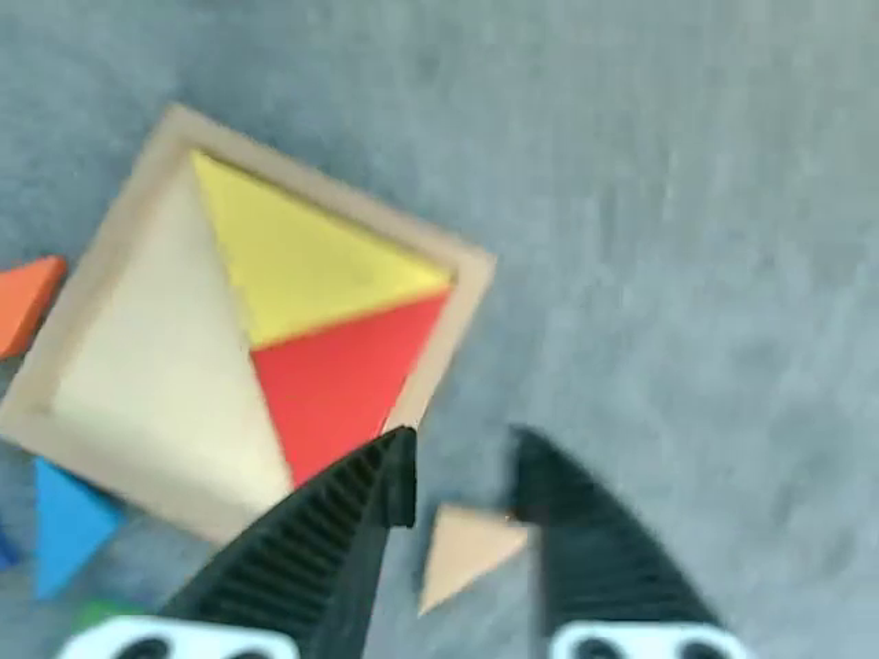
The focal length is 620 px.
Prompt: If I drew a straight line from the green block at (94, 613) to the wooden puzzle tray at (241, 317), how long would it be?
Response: about 10.2 cm

